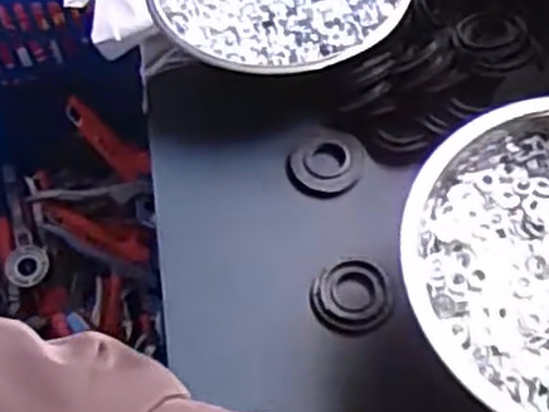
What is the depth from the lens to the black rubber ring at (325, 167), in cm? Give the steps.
Opposite edges: (285, 167), (364, 167)
Real size parallel to the image plane ≈ 4.8 cm
Apparent size = 364 - 285 = 79 px
Focal length ≈ 880 px
Distance from the camera = focal length * real size / apparent size = 880 * 4.8 / 79 = 53.5 cm
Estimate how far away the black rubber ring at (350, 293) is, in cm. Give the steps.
Opposite edges: (309, 297), (391, 298)
Real size parallel to the image plane ≈ 4.4 cm
Apparent size = sqrt((391 - 309)^2 + (298 - 297)^2) = 82 px
Distance from the camera = focal length * real size / apparent size = 880 * 4.4 / 82 = 47.2 cm
